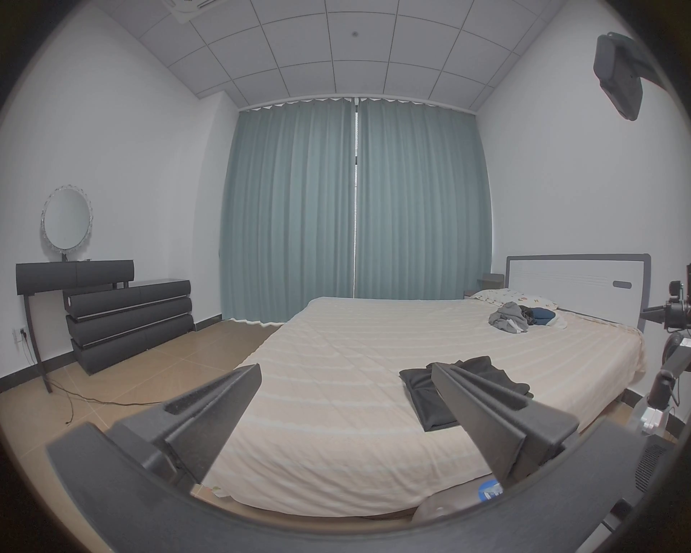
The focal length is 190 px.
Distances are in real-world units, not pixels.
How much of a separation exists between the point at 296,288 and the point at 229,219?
1.219 m

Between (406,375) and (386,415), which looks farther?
(406,375)

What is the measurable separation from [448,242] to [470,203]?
597 mm

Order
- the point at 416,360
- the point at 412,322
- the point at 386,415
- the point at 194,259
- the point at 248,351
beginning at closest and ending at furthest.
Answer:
the point at 386,415 < the point at 416,360 < the point at 412,322 < the point at 248,351 < the point at 194,259

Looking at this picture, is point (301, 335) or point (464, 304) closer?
point (301, 335)

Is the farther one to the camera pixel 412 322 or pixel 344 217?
pixel 344 217

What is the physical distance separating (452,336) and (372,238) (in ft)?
4.596

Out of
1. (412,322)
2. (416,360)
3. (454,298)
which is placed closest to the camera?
(416,360)

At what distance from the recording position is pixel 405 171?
6.236ft

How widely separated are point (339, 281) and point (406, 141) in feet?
6.110

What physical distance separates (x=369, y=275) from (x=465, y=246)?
1188mm

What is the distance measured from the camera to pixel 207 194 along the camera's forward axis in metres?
1.730

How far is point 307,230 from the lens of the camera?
198.1 cm

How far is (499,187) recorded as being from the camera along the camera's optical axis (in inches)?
65.37

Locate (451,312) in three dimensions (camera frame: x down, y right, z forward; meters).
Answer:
(0.250, 0.752, 1.182)

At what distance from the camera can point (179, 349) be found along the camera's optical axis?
1178 mm

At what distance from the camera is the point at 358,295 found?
6.606 ft

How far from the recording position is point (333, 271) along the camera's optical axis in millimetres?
2001

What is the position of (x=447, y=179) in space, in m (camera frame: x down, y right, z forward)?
(-1.143, 1.213, 1.876)

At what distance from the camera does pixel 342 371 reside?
502 mm

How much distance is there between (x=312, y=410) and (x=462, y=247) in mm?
2239

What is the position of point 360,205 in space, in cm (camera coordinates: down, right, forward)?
(-77.2, 18.1, 194.7)

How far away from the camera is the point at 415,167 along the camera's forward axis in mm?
1890
